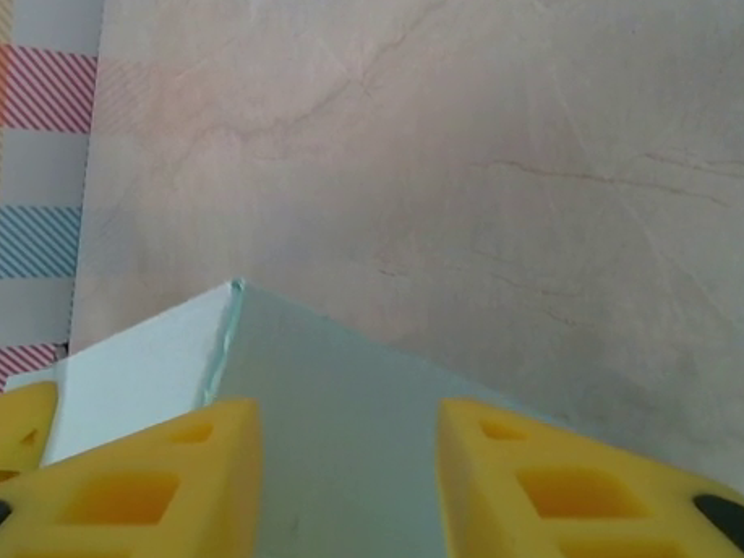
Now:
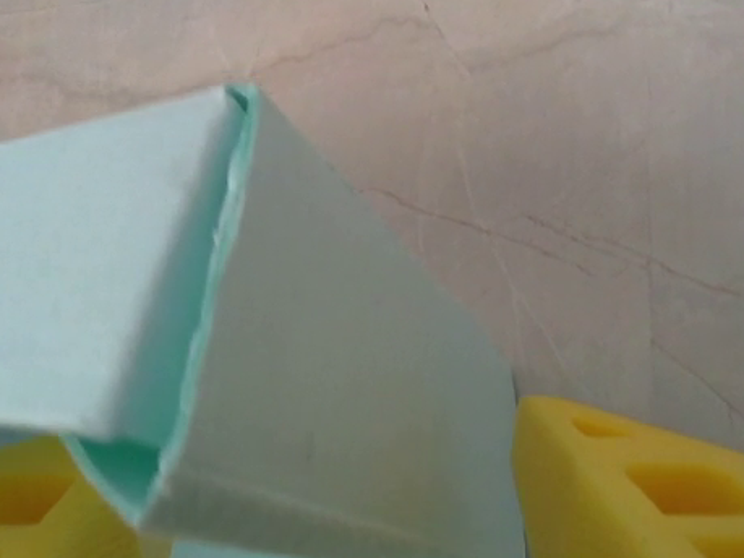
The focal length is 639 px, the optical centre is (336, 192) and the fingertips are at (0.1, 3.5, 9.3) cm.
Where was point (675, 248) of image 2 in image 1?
out of view
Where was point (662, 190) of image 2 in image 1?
out of view
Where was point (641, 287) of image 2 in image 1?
out of view
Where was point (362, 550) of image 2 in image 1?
out of view
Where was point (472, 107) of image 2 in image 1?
[560, 46]
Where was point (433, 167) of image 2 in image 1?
[542, 124]
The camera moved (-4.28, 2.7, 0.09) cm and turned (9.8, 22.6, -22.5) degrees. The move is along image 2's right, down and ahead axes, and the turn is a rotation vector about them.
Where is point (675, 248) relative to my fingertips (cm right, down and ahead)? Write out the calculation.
Same point in image 1: out of view, so can't triangulate
Depth by eye ~ 13.6 cm
Right of the camera = (x - centre x) * depth / focal length = (675 - 336) * 13.6 / 639 = 7.2 cm
Down from the camera = (y - centre y) * depth / focal length = (248 - 192) * 13.6 / 639 = 1.2 cm
Offset = (right, down, depth) - fingertips = (7.2, 1.2, 13.6) - (0.1, 3.5, 9.3) = (7.1, -2.3, 4.3) cm
Between the fingers? no
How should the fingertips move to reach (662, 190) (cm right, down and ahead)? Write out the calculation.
Same point in image 1: out of view, so can't triangulate
Depth by eye ~ 14.3 cm
Right of the camera = (x - centre x) * depth / focal length = (662 - 336) * 14.3 / 639 = 7.3 cm
Down from the camera = (y - centre y) * depth / focal length = (190 - 192) * 14.3 / 639 = 0.0 cm
Offset = (right, down, depth) - fingertips = (7.3, 0.0, 14.3) - (0.1, 3.5, 9.3) = (7.2, -3.5, 5.0) cm
Between the fingers? no
